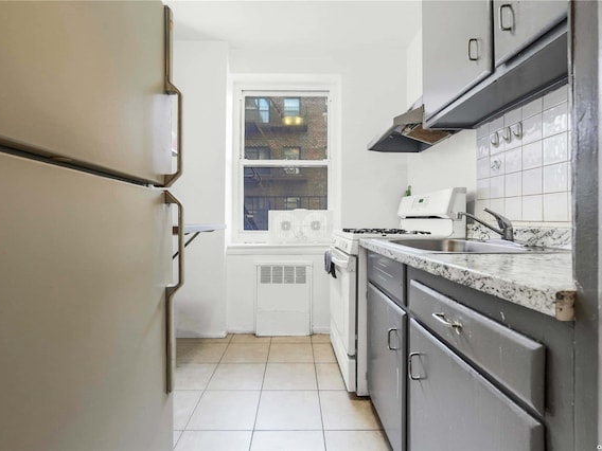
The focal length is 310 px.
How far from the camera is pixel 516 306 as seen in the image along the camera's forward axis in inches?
22.4

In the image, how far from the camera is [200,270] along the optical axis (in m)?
2.74

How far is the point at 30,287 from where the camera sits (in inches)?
18.7

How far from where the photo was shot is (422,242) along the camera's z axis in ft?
5.86

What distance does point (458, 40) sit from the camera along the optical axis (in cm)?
132

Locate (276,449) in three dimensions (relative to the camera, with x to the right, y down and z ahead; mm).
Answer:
(-114, 1017, 1416)

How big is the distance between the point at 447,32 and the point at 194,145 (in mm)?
2088

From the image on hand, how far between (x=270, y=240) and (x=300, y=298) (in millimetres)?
605

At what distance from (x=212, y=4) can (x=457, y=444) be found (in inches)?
111

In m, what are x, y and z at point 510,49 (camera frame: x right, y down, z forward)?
(0.68, -0.57, 1.03)

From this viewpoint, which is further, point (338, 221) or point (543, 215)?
point (338, 221)

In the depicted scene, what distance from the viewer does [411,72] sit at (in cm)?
273

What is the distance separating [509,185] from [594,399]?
135 centimetres

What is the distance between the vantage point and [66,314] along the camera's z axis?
0.56 metres

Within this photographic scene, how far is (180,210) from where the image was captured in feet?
3.36

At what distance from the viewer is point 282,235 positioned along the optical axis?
117 inches

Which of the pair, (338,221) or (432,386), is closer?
(432,386)

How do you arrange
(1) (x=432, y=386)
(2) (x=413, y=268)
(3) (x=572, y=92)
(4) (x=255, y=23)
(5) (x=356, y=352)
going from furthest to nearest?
(4) (x=255, y=23) → (5) (x=356, y=352) → (2) (x=413, y=268) → (1) (x=432, y=386) → (3) (x=572, y=92)

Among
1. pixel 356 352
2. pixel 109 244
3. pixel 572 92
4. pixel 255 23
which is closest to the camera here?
pixel 572 92

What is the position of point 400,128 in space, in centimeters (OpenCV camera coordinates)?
(66, -65, 210)

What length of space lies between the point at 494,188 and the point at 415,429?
1.24 meters

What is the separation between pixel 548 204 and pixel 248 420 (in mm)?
1724
